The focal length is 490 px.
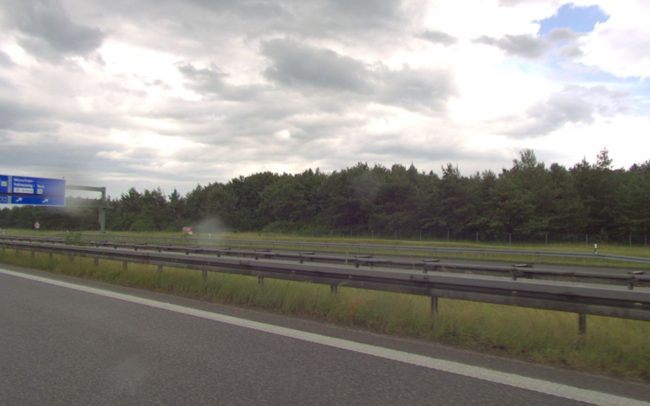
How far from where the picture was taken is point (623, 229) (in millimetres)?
52011

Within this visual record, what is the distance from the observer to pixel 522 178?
6875cm

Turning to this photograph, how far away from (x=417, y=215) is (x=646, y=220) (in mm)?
23987

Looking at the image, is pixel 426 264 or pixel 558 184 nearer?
pixel 426 264

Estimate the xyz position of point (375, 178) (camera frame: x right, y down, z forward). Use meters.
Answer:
(7.07, -3.33, 69.00)

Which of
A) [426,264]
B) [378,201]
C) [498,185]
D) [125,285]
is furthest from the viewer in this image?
[378,201]

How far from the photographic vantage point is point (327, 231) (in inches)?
2776

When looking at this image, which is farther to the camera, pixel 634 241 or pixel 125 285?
pixel 634 241

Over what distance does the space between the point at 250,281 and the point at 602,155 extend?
171ft

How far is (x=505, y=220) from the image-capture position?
164 ft

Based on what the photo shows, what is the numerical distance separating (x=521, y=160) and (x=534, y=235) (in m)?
19.9

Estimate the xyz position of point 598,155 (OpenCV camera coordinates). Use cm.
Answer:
(2881, -491, 5116)

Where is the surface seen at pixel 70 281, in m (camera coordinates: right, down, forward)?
(-6.55, 1.97, 12.90)

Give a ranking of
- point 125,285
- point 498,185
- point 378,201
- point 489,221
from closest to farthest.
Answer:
point 125,285
point 489,221
point 498,185
point 378,201

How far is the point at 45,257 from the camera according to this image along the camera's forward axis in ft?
61.1

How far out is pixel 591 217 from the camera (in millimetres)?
52577

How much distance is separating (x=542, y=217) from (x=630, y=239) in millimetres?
8855

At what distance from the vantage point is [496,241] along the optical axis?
51.2 m

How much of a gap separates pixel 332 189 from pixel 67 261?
199 ft

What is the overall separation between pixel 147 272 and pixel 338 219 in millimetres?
54567

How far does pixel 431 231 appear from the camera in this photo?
191 feet

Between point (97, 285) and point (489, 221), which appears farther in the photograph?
point (489, 221)

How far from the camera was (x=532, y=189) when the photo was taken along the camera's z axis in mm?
54760
